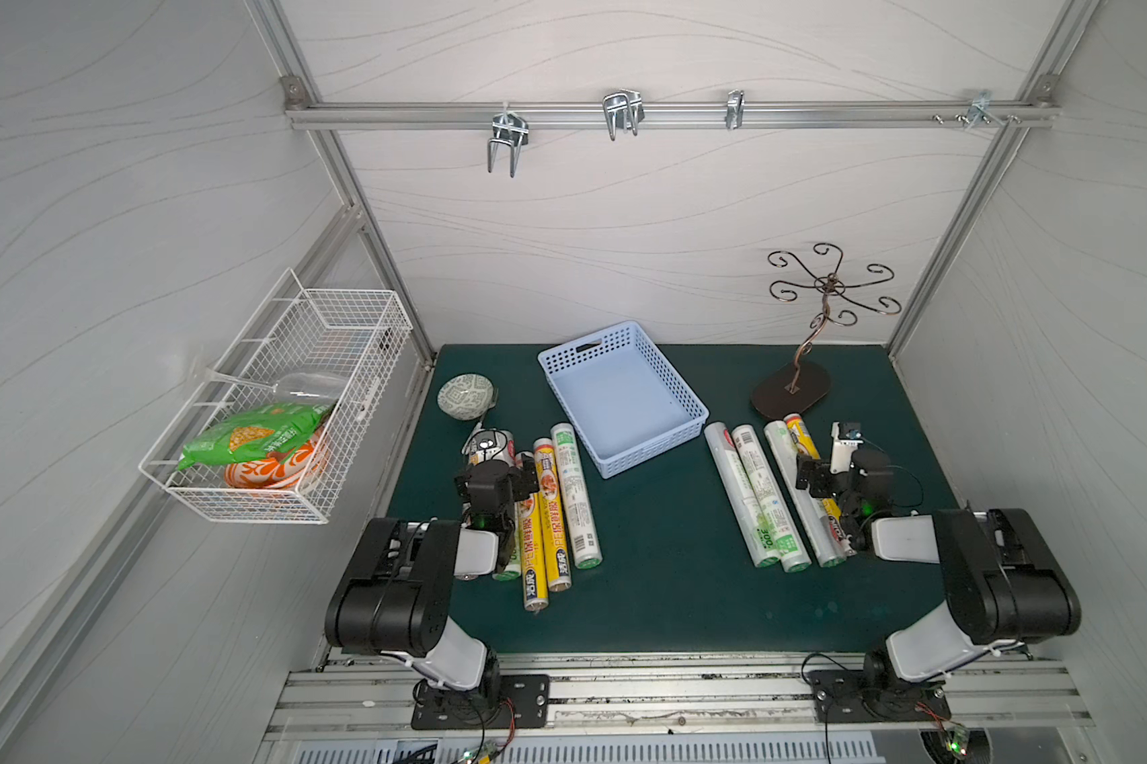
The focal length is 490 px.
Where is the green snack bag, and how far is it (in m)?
(268, 431), 0.554 m
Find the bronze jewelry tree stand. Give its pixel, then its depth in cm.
(795, 386), 113.4 cm
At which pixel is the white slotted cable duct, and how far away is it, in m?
(342, 758), 0.700 m
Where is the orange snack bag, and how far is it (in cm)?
(280, 470), 63.5 cm
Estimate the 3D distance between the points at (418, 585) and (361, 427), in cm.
30.9
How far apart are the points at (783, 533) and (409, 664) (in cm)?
62.3
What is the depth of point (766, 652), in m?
0.809
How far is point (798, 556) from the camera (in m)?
0.860
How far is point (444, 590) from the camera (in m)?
0.490
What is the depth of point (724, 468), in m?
0.984
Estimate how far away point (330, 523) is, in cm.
60.2
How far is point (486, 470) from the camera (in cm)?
74.9
